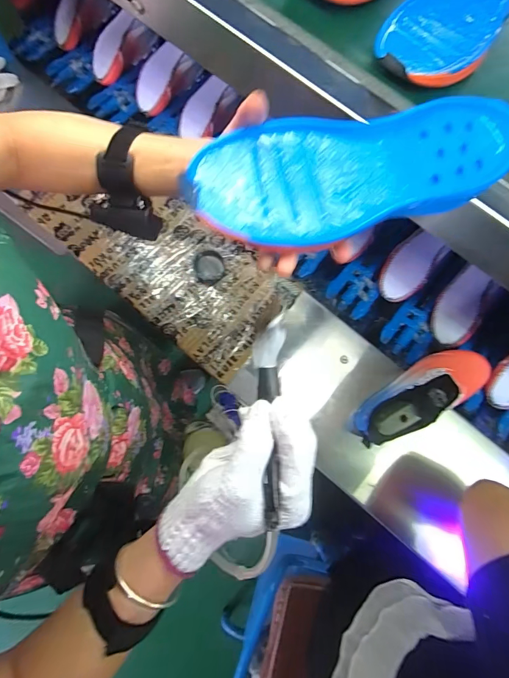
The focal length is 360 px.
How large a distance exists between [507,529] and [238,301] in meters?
0.524

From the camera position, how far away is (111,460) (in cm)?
41.5

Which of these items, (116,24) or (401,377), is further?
(116,24)

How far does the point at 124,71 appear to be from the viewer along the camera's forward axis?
82.6cm

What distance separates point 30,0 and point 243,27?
913mm

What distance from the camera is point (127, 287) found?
0.695 metres

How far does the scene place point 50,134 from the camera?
0.336 m

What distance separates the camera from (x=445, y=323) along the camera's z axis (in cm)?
67.9

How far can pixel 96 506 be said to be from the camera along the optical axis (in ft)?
1.333

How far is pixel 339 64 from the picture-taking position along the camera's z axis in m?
0.351

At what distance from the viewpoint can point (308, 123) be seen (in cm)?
25.8

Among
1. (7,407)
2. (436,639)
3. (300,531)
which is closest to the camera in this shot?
(7,407)

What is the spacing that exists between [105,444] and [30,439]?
3.30 inches

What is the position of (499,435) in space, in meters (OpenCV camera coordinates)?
(0.473, 0.182, 0.683)

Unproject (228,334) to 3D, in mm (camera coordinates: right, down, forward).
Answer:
(-46, -12, 681)

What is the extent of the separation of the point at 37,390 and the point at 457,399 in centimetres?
60.8

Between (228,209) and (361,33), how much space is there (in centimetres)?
28.7

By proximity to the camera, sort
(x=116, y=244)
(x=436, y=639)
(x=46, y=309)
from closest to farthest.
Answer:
(x=46, y=309)
(x=436, y=639)
(x=116, y=244)

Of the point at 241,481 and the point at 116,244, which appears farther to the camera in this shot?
the point at 116,244

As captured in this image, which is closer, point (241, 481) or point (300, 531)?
point (241, 481)

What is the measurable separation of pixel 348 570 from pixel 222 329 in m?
0.709

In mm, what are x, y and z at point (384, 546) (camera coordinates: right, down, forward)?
(335, 522, 954)

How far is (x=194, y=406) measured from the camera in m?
0.869
